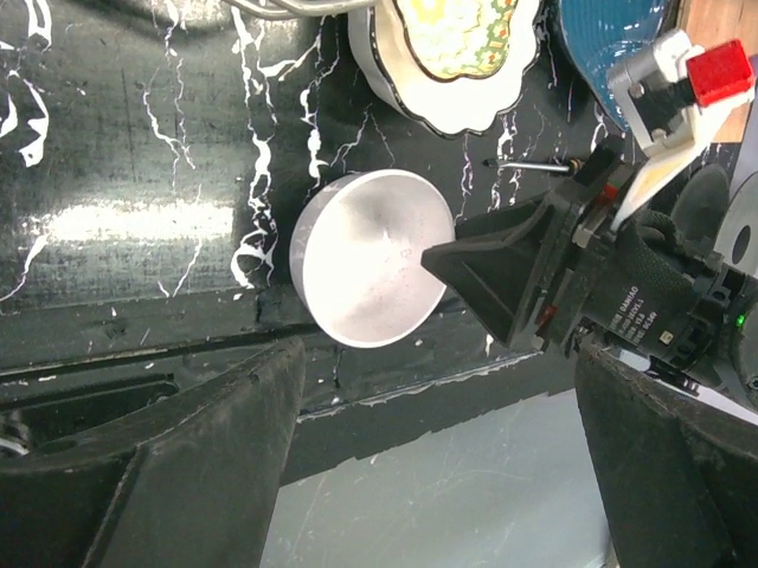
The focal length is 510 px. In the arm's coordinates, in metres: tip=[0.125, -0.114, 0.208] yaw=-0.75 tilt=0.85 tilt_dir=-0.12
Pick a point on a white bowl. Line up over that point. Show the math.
White bowl: pixel (376, 218)
Where the gripper would land: (202, 214)
Offset right in the picture ≈ 0.090 m
Offset up in the picture ≈ -0.012 m
Picture right, in the arm's axes = (cos(yaw), sin(yaw)) = (cos(-0.75), sin(-0.75)) = (0.732, -0.682)
Picture up, in the arm's axes = (-sin(yaw), cos(yaw)) = (0.682, 0.732)
Move = offset right × picture right + offset up × picture up = 0.090 × (0.732, -0.682) + (-0.012) × (0.682, 0.732) = (0.058, -0.070) m
Target = tip + move = (0.125, -0.114) + (0.058, -0.070) = (0.183, -0.184) m
Distance to move = √(0.058² + (-0.070)²) = 0.091 m
Already lined up (within 0.02 m)? 0.091 ≥ 0.02, so no
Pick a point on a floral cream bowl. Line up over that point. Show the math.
Floral cream bowl: pixel (445, 52)
Where the gripper would land: (202, 214)
Offset right in the picture ≈ 0.156 m
Offset up in the picture ≈ 0.083 m
Picture right, in the arm's axes = (cos(yaw), sin(yaw)) = (cos(-0.75), sin(-0.75)) = (0.732, -0.682)
Picture up, in the arm's axes = (-sin(yaw), cos(yaw)) = (0.682, 0.732)
Move = offset right × picture right + offset up × picture up = 0.156 × (0.732, -0.682) + 0.083 × (0.682, 0.732) = (0.171, -0.046) m
Target = tip + move = (0.125, -0.114) + (0.171, -0.046) = (0.296, -0.160) m
Distance to move = √(0.171² + (-0.046)²) = 0.177 m
Already lined up (within 0.02 m)? 0.177 ≥ 0.02, so no
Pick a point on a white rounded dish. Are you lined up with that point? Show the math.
White rounded dish: pixel (456, 105)
Where the gripper would land: (202, 214)
Offset right in the picture ≈ 0.146 m
Offset up in the picture ≈ 0.051 m
Picture right, in the arm's axes = (cos(yaw), sin(yaw)) = (cos(-0.75), sin(-0.75)) = (0.732, -0.682)
Picture up, in the arm's axes = (-sin(yaw), cos(yaw)) = (0.682, 0.732)
Move = offset right × picture right + offset up × picture up = 0.146 × (0.732, -0.682) + 0.051 × (0.682, 0.732) = (0.142, -0.062) m
Target = tip + move = (0.125, -0.114) + (0.142, -0.062) = (0.267, -0.176) m
Distance to move = √(0.142² + (-0.062)²) = 0.155 m
Lined up (within 0.02 m)? 0.155 ≥ 0.02, so no
